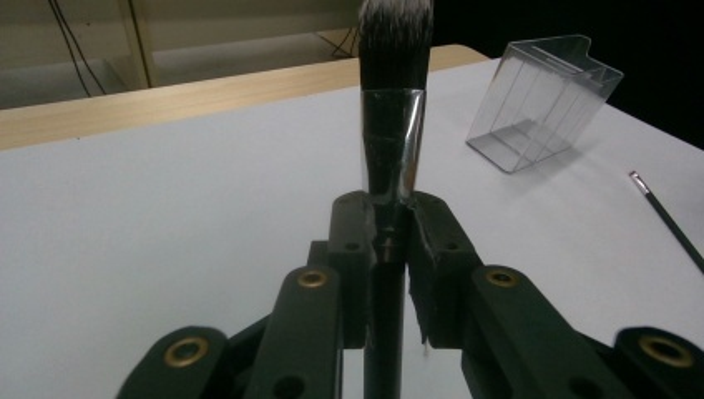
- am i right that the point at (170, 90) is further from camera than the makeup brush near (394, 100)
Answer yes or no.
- Yes.
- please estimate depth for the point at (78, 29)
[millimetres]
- Its depth is about 1097 mm.
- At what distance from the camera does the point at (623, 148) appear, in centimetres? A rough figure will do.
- Maybe 41 cm.
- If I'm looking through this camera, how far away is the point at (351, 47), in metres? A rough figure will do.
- About 1.99 m from the camera.
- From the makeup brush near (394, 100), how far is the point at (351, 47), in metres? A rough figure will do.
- 2.08 m or so.
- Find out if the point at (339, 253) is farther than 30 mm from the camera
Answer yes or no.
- Yes.
